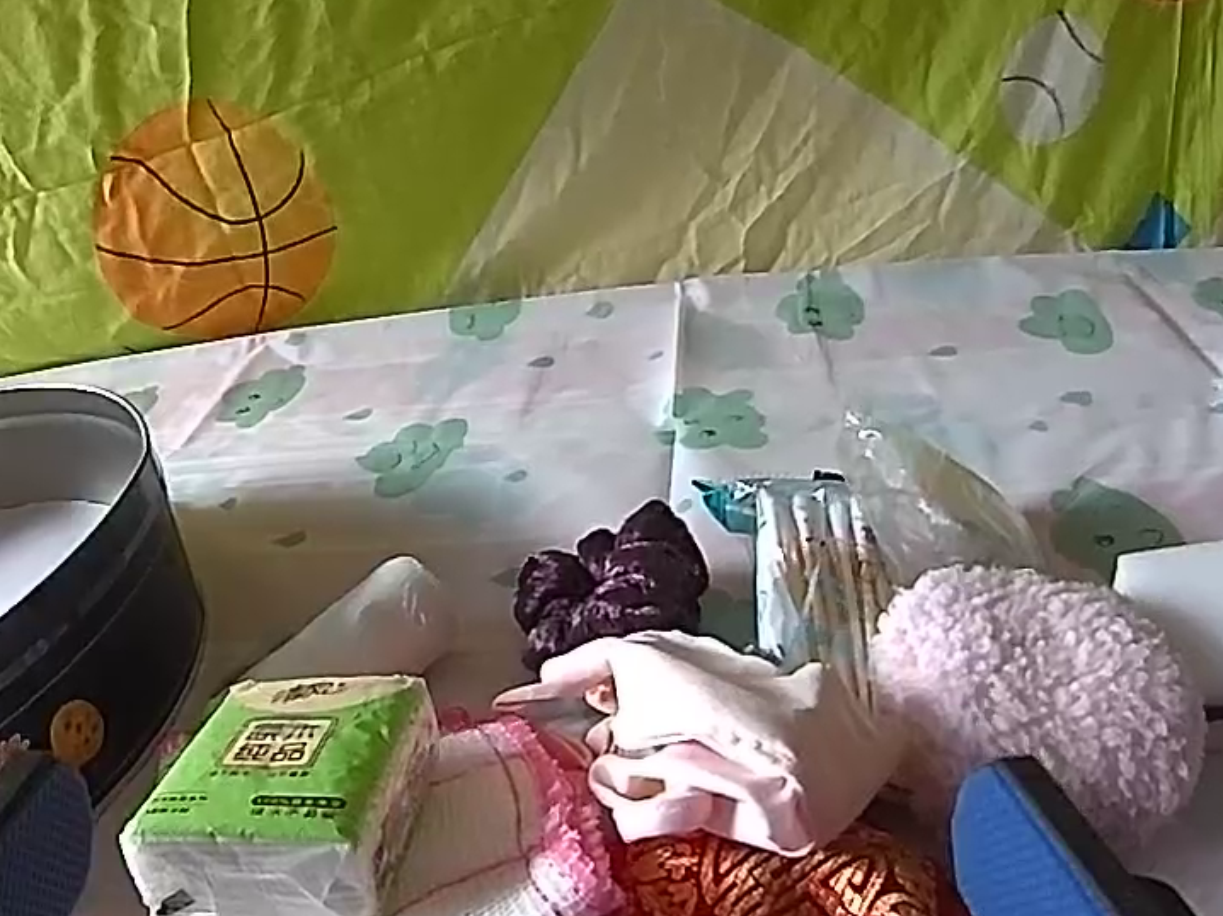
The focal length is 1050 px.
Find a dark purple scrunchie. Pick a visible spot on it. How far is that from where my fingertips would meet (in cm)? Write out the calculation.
Where the fingertips would meet: at (528, 749), depth ~ 12.9 cm
Dark purple scrunchie: at (644, 576), depth ~ 28.1 cm
Forward = object depth - fingertip depth = 28.1 - 12.9 = 15.2 cm
Right of the fingertips ~ 3.3 cm
Down from the fingertips ~ -0.5 cm
Total distance = sqrt(forward**2 + right**2 + down**2) = sqrt(15.2**2 + 3.3**2 + (-0.5)**2) = 15.6 cm
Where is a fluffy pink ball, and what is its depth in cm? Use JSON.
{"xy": [985, 659], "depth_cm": 20.8}
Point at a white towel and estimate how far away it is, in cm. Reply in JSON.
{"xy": [503, 875], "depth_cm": 18.6}
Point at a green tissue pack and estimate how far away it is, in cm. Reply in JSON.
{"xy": [275, 821], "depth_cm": 18.1}
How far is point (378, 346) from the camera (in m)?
0.55
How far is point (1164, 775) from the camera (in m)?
0.18
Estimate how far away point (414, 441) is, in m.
0.45
